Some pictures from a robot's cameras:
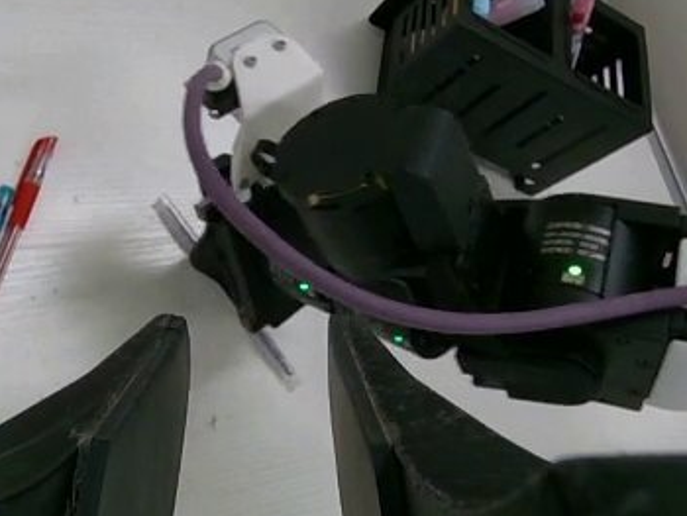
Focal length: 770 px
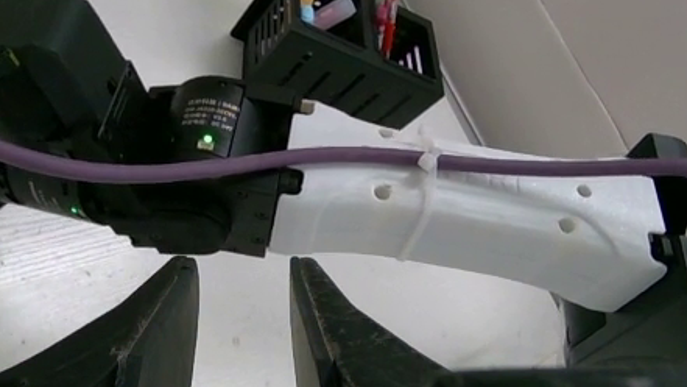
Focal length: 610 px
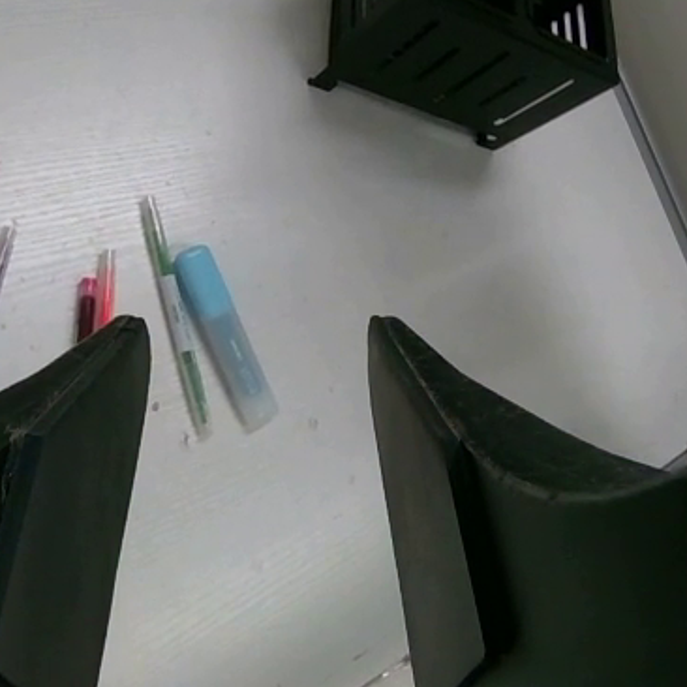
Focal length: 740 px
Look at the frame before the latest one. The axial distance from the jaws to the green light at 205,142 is 11.0 cm.
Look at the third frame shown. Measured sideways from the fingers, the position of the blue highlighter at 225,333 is 3.0 cm left.
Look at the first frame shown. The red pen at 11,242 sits 33.7 cm from the gripper's fingertips.
